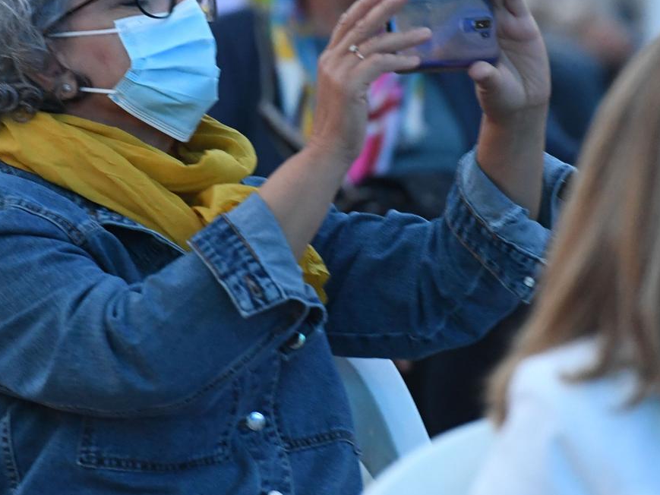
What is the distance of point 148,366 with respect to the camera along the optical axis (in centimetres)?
411

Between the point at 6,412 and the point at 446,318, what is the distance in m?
0.68

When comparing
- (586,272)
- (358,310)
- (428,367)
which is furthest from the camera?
(428,367)

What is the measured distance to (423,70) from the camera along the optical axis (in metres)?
4.44

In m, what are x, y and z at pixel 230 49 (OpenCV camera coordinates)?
(-0.19, -0.38, 7.12)

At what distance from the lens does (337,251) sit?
4951 millimetres

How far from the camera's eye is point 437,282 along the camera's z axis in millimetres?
4808

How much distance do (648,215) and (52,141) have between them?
1.50m

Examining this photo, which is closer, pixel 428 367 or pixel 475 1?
pixel 475 1

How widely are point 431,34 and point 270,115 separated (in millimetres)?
2613

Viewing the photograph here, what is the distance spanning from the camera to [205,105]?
15.7 feet

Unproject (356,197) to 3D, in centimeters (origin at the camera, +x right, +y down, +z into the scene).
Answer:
(5, -9, 701)

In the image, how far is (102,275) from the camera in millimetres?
4303

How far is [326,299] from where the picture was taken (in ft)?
16.0

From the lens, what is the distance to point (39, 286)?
14.0 ft

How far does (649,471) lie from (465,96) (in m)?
4.22

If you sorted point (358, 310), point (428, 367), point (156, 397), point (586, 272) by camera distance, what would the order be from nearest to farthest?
point (586, 272) → point (156, 397) → point (358, 310) → point (428, 367)

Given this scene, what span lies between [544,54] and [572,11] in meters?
7.13

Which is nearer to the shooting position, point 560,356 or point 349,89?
point 560,356

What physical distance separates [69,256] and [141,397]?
27 cm

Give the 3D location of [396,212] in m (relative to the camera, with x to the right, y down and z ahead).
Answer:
(0.09, -0.05, 5.02)

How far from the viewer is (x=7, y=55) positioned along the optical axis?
4718 mm

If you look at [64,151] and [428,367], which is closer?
[64,151]
